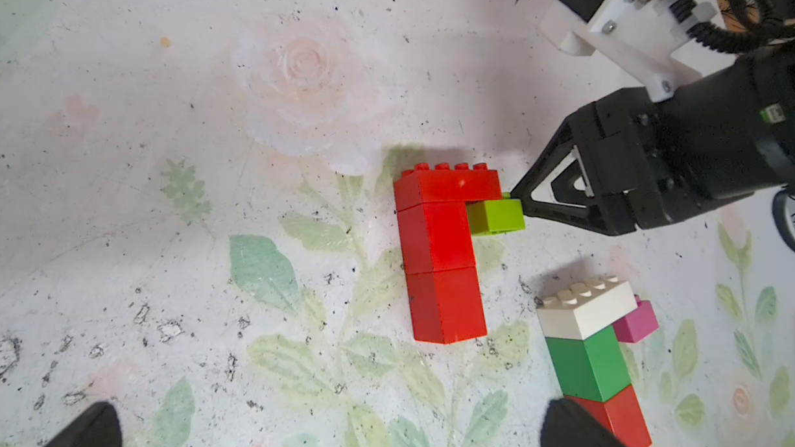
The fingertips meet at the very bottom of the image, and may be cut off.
Does the lime brick at pixel (495, 217) lie left or right of the jaws? Tell me briefly. -> right
how far left or right do the fingers have to go to be in line with the dark green brick at pixel (591, 368)
Tell me briefly. -> Something like 0.168m to the right.
What is the depth gap between the gripper fingertips and the lime brick at pixel (495, 217), along the approach direction only? Tell me briefly. -> Approximately 0.176m.
How far away along the pointing direction is the dark green brick at pixel (591, 368) from the gripper fingertips? Tell me briefly. -> Roughly 0.143m.
